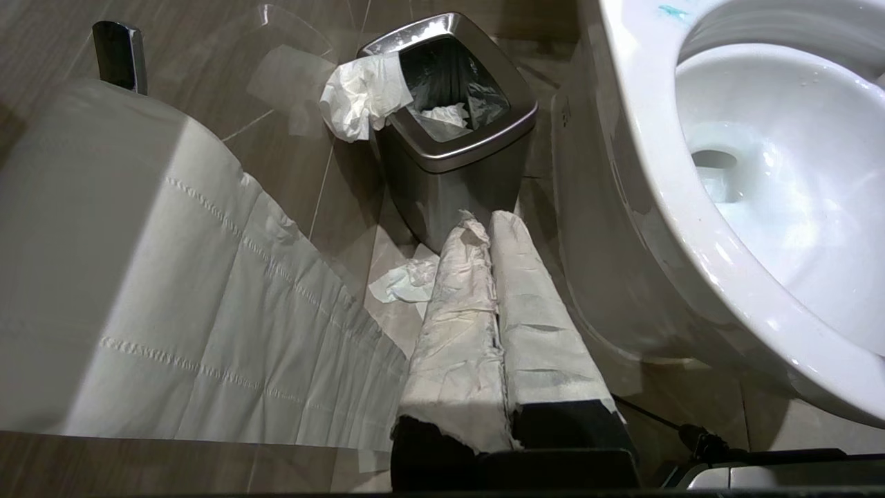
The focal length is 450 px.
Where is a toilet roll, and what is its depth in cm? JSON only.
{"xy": [103, 243], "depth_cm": 13.0}
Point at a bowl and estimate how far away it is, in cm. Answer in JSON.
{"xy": [761, 207], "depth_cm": 55.0}
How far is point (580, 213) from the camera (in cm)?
69.2
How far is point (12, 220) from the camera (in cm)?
12.3
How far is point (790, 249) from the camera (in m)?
0.503
